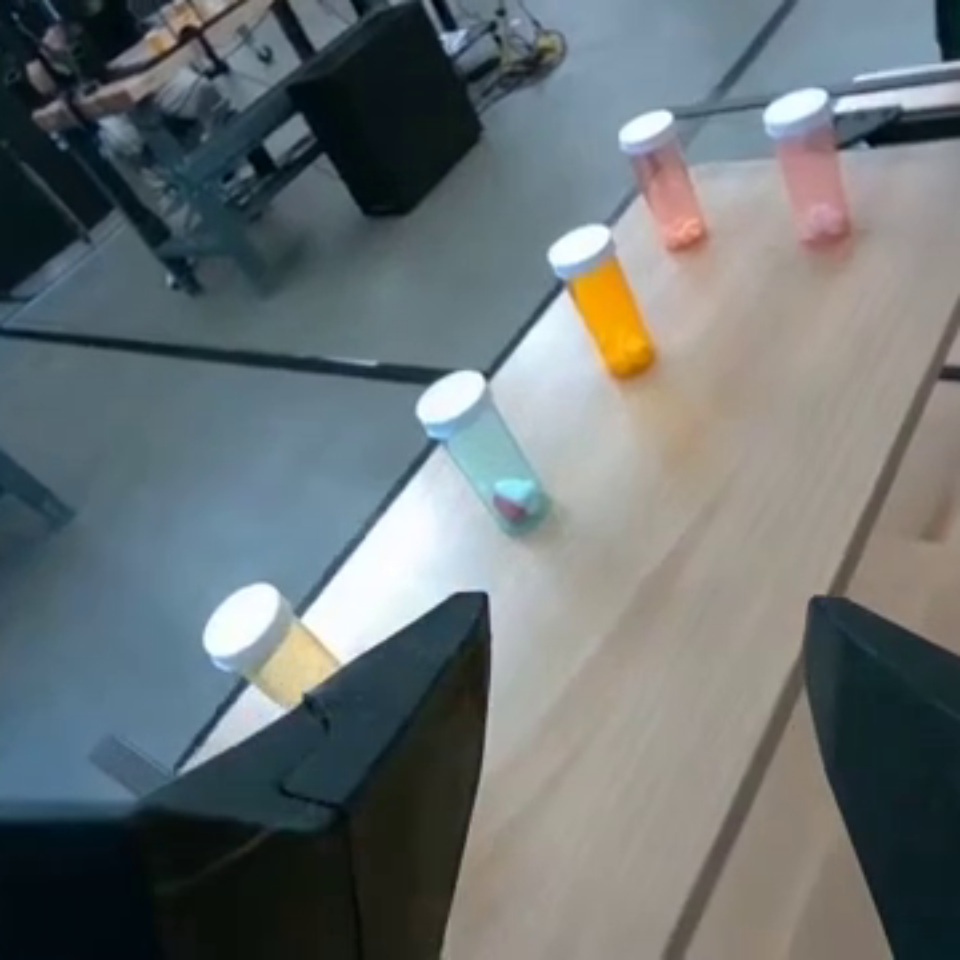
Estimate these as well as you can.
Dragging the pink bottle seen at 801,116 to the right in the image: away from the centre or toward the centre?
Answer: away from the centre
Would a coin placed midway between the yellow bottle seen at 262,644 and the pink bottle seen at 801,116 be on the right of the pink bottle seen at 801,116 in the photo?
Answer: no
